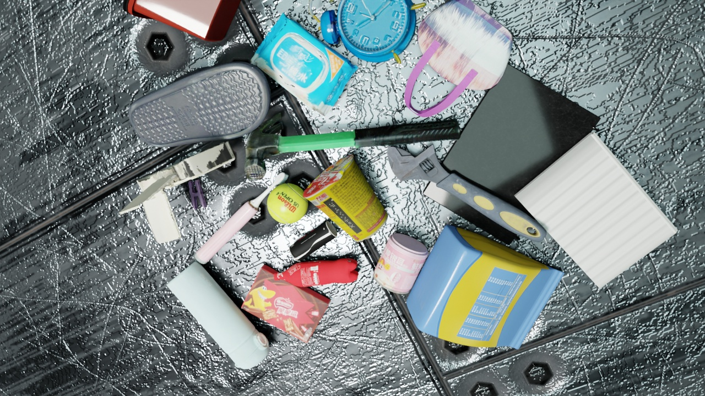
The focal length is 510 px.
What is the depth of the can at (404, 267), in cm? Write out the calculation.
Edges: (412, 237), (388, 290)
Actual size ≈ 9.4 cm
Apparent size = √((412 - 388)² + (290 - 237)²) = 58 px
Distance from the camera = focal length × actual size / apparent size = 510 × 9.4 / 58 = 82.7 cm
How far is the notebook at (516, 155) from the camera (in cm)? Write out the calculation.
Edges: (554, 91), (469, 222)
Actual size ≈ 23.9 cm
Apparent size = √((554 - 469)² + (222 - 91)²) = 156 px
Distance from the camera = focal length × actual size / apparent size = 510 × 23.9 / 156 = 78.1 cm
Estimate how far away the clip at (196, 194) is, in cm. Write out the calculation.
Edges: (188, 180), (197, 209)
Actual size ≈ 5.1 cm
Apparent size = √((197 - 188)² + (209 - 180)²) = 30 px
Distance from the camera = focal length × actual size / apparent size = 510 × 5.1 / 30 = 86.7 cm
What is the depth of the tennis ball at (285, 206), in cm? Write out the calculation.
Edges: (266, 203), (308, 203)
Actual size ≈ 6.8 cm
Apparent size = 308 - 266 = 42 px
Distance from the camera = focal length × actual size / apparent size = 510 × 6.8 / 42 = 82.6 cm
